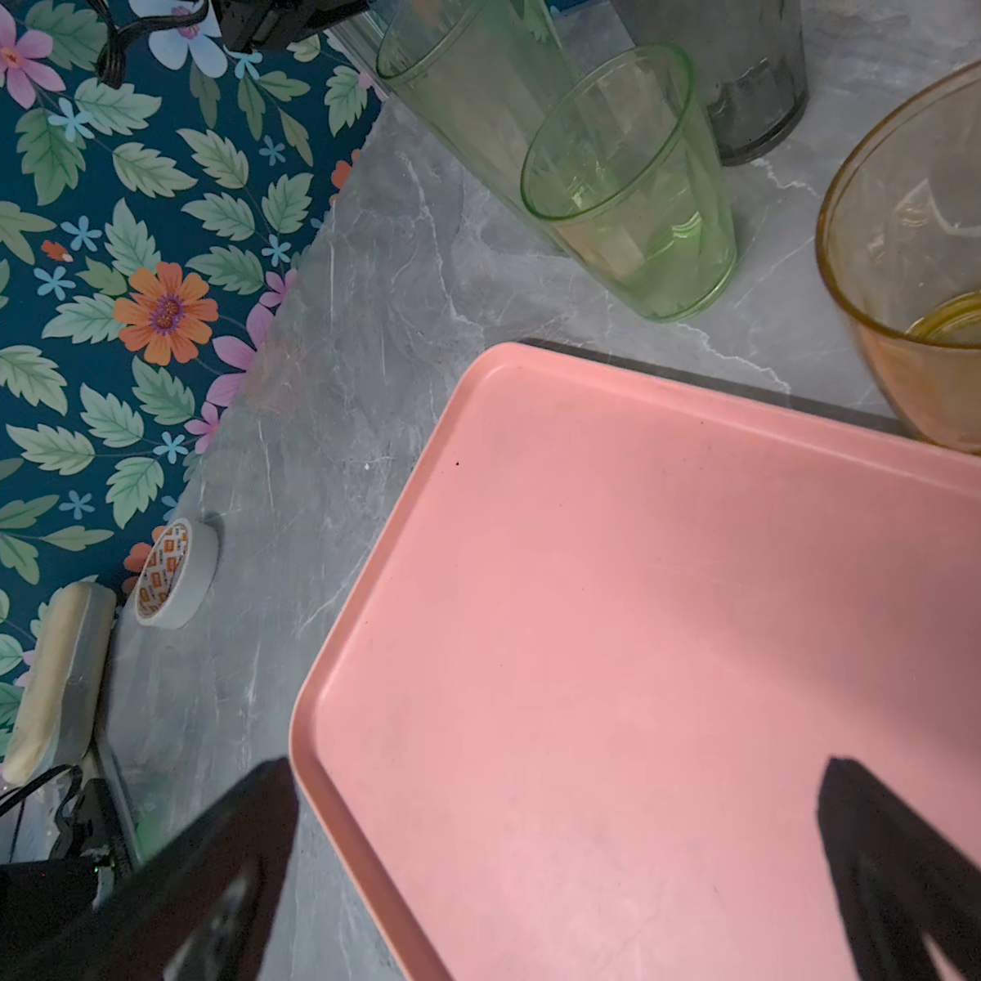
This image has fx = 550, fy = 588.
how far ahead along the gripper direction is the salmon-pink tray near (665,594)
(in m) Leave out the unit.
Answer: 0.129
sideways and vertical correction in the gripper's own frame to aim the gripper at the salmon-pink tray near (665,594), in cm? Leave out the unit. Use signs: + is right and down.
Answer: 5.2, 6.4
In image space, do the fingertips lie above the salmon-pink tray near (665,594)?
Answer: no
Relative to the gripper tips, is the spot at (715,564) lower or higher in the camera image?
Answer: higher
